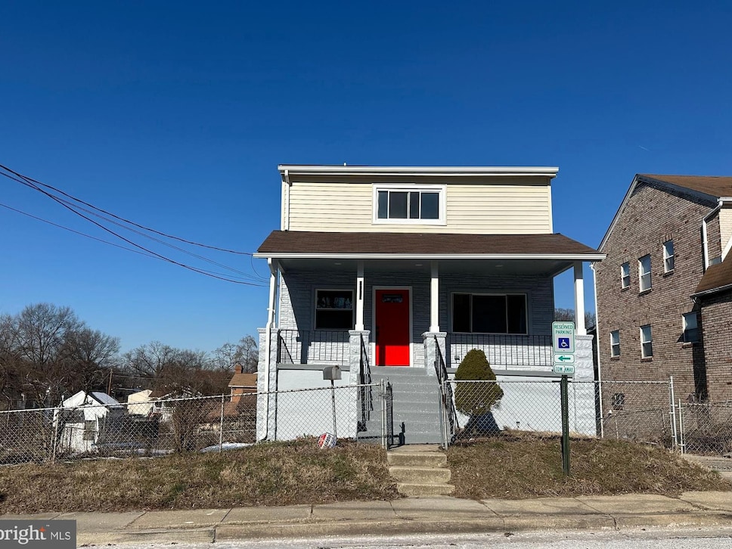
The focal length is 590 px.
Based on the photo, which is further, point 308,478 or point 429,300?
point 429,300

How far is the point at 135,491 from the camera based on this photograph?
808 cm

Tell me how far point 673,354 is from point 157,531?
16763 mm

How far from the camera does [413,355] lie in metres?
15.2

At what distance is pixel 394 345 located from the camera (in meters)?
15.3

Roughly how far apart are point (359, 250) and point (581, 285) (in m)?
5.19

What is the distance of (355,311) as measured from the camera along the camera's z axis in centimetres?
1522

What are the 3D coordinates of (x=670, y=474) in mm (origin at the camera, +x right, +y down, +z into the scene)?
(4487, 2948, 8680)

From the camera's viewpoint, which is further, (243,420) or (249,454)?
(243,420)

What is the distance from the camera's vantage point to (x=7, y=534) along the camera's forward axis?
6.62 m

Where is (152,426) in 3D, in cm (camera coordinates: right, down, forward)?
(-486, 345, 1356)

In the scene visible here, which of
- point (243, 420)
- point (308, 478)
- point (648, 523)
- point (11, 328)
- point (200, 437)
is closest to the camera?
point (648, 523)

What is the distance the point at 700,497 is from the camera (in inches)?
314

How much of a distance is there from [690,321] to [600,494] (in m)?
11.8

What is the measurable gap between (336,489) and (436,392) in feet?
15.7

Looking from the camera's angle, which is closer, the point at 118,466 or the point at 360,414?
the point at 118,466

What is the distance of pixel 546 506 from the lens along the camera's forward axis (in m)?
7.41

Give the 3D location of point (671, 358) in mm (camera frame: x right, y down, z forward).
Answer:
(9599, 2621, 18476)

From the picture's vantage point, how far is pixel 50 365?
144 feet

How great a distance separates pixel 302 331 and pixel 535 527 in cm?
917

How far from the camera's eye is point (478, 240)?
49.6 feet

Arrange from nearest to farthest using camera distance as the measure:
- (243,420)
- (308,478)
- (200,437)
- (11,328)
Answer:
(308,478) < (200,437) < (243,420) < (11,328)

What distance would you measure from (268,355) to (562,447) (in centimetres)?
676
